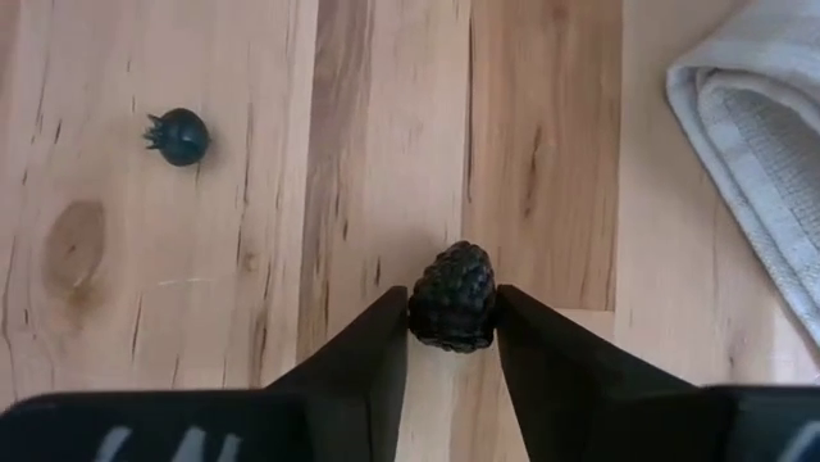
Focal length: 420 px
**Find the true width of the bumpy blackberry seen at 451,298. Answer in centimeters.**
2.0 centimeters

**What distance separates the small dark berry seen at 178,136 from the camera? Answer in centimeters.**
11.1 centimeters

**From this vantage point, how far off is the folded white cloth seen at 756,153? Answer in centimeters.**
10.7 centimeters

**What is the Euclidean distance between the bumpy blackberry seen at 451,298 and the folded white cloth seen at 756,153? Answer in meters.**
0.088 meters

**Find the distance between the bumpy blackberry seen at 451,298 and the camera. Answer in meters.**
0.099 meters

